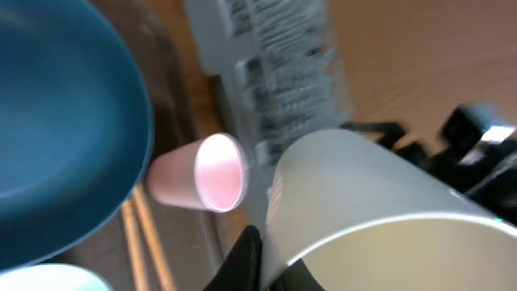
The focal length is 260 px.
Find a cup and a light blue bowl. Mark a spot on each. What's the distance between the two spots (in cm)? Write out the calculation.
Cup: pixel (198, 174), depth ≈ 23.4 cm
Light blue bowl: pixel (76, 114), depth ≈ 22.6 cm
Offset across the image ≈ 11.7 cm
Depth offset = 23.4 − 22.6 = 0.8 cm
Straight-line distance = √(offset across the image² + depth offset²) = √(11.7² + 0.8²) = 11.7 cm
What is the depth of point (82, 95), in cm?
22.9
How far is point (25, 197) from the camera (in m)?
0.19
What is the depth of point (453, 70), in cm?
70.8
